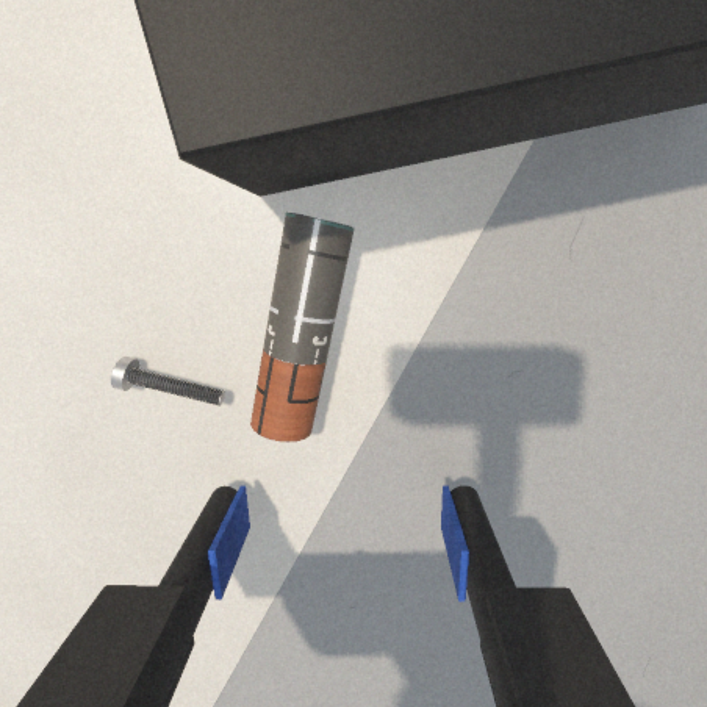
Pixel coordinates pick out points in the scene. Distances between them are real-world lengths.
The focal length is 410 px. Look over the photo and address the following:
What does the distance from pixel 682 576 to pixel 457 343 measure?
0.479 feet

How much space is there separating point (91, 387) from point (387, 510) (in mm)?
120

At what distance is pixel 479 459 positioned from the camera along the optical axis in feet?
0.52

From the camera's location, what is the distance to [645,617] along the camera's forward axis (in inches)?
7.10

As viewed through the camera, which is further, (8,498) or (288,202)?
(8,498)

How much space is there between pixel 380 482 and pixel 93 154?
0.489 feet

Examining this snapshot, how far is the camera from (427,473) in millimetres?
160

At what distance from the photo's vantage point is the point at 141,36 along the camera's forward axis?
0.388 feet

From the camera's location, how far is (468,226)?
0.438 ft

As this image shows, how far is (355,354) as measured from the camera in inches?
5.72

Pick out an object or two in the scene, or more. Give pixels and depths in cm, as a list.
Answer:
- bolt (135,374): 13.9 cm
- battery (299,326): 12.1 cm

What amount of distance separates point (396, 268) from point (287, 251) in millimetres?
39

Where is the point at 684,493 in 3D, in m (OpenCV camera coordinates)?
(0.133, 0.056, 0.163)

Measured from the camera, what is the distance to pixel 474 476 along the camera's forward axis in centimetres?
16.0

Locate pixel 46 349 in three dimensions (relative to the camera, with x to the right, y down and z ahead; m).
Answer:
(-0.107, -0.002, 0.144)

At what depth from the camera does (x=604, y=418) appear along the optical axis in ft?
0.51
